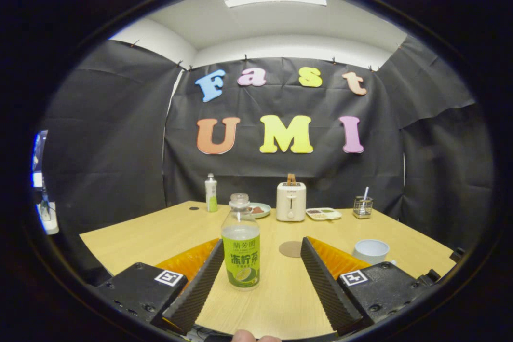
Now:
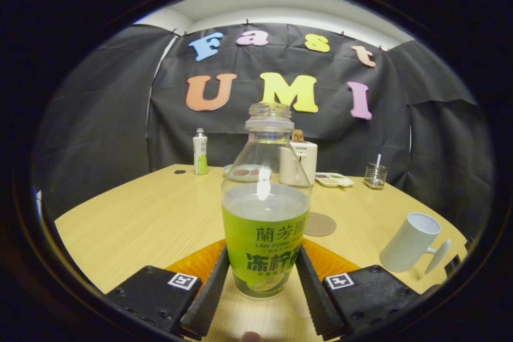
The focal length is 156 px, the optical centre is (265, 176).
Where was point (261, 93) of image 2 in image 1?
[262, 137]
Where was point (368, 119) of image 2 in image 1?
[360, 153]
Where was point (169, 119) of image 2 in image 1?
[182, 160]
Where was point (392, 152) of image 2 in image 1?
[386, 180]
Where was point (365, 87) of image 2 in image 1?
[356, 119]
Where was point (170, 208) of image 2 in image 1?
[188, 237]
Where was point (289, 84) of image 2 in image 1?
[286, 126]
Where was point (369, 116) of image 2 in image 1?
[360, 149]
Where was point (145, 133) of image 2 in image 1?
[161, 170]
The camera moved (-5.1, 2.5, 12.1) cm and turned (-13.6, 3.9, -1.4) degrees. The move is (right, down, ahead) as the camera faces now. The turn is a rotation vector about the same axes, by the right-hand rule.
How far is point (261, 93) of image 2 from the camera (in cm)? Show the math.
Match in image 1: (262, 137)
Lens distortion: too large to triangulate
Depth ≈ 73.1 cm
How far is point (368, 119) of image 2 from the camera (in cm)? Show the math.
Match in image 1: (360, 153)
Lens distortion: too large to triangulate
Depth ≈ 73.0 cm
